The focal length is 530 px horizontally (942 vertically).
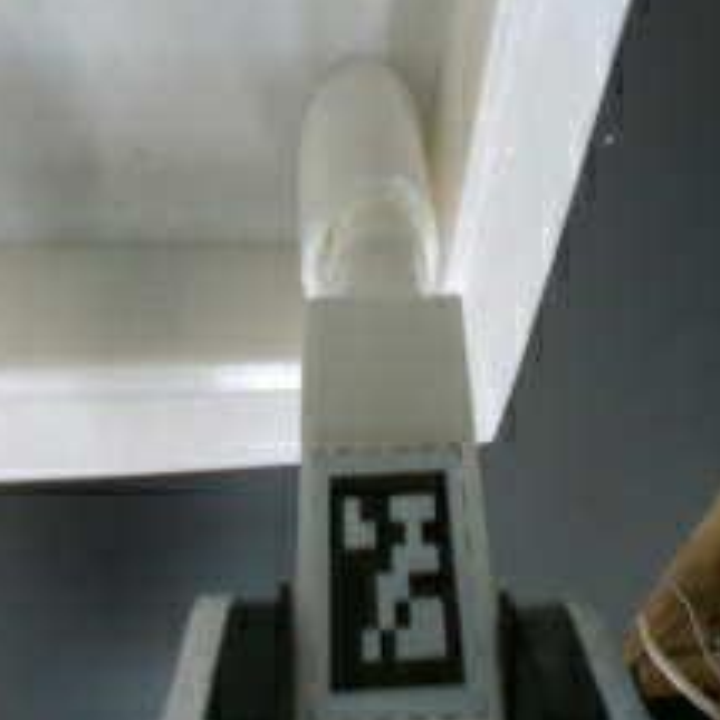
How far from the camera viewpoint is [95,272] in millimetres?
140

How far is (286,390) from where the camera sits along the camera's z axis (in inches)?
5.54

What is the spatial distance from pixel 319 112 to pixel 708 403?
0.189 m

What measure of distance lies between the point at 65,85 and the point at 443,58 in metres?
0.089

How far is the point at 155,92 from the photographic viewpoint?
0.126 meters

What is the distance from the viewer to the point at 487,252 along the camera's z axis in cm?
12.8

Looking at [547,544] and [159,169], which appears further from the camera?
[547,544]

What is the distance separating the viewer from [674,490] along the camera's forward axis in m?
0.254

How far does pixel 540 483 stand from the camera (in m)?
0.238

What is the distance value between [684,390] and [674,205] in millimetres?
67

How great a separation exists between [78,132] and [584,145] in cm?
11.8

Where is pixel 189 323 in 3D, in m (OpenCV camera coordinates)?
(-0.044, -0.005, 0.137)

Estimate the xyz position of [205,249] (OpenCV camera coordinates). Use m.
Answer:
(-0.043, -0.017, 0.147)

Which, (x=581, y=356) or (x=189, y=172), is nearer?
(x=189, y=172)

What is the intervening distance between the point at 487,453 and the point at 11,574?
0.658 ft

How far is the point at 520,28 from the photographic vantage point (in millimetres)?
102

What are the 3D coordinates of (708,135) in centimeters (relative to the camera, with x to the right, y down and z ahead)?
(10.4, -3.8, 15.9)

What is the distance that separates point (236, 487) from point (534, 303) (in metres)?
0.126

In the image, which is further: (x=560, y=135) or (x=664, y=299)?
(x=664, y=299)

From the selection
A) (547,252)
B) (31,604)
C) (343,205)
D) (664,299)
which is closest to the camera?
(343,205)

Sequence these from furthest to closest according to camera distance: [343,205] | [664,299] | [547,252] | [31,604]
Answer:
1. [31,604]
2. [664,299]
3. [547,252]
4. [343,205]

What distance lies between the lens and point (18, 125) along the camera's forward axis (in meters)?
0.126

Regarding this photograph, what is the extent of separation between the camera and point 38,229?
140 millimetres
